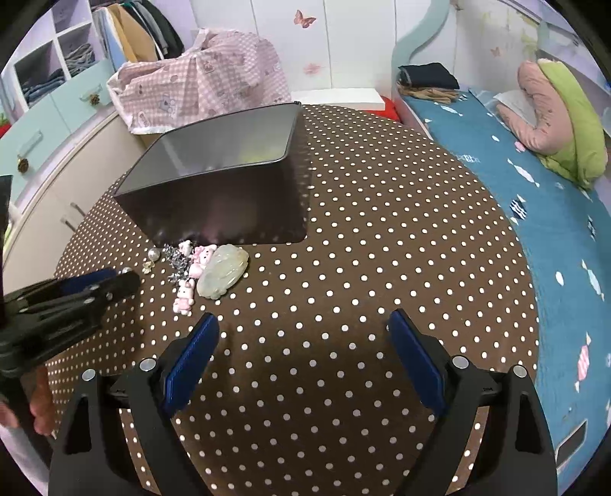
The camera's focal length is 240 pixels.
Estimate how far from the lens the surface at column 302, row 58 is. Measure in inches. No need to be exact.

42 inches.

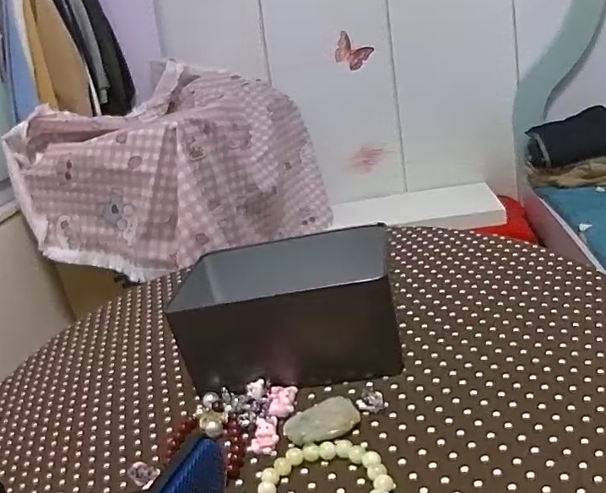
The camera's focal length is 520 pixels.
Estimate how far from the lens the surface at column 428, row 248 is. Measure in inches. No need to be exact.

19 inches.

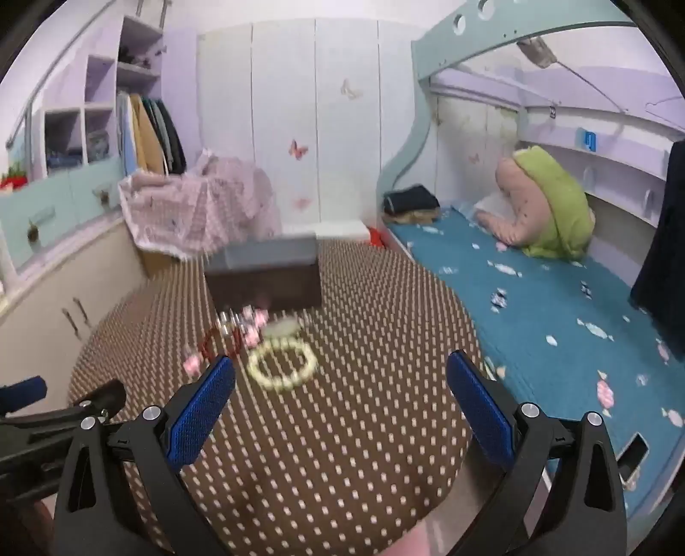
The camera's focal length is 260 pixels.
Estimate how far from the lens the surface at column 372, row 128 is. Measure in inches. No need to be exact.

44 inches.

